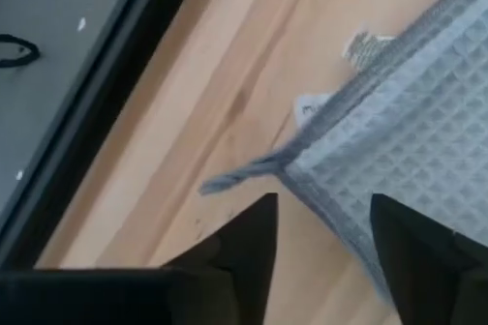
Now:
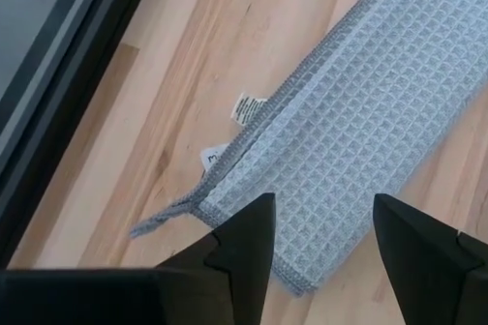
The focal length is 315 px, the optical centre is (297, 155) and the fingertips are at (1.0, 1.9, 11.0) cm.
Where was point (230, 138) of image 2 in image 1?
[337, 86]
